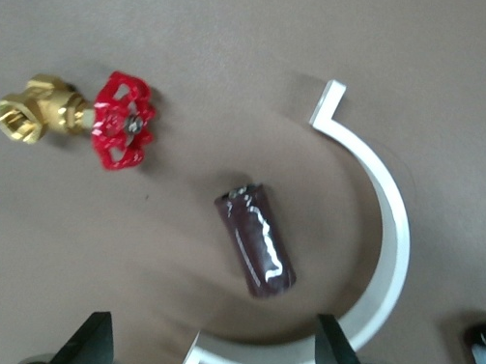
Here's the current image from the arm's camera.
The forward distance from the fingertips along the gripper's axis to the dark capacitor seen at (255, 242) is 5.1 centimeters.
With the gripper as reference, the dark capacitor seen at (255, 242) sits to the right.
